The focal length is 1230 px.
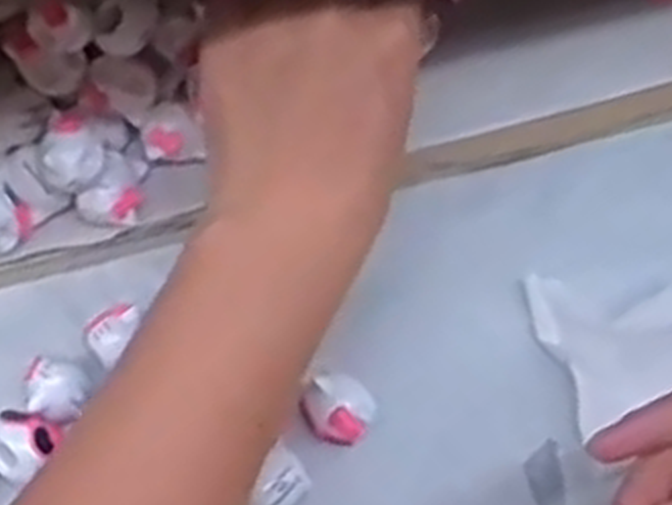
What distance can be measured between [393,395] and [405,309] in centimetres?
3.2

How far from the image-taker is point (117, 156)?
442 mm

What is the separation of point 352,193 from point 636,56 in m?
0.172

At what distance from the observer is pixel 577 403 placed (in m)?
0.436

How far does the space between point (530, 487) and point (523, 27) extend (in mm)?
184

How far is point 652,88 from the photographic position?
1.564 ft

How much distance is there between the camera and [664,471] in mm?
384

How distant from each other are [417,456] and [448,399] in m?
0.024

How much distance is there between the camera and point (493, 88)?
0.487 meters

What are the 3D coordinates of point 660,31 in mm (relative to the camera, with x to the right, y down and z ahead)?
(131, -89, 489)

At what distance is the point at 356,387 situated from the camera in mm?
430

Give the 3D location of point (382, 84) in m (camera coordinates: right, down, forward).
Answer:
(0.015, -0.053, 0.384)

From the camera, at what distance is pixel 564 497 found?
16.93 inches

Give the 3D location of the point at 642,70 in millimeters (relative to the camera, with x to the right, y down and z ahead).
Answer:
(123, -73, 487)

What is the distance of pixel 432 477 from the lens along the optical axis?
17.06 inches

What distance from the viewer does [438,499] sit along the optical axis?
42.9 centimetres

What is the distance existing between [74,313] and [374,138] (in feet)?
0.460
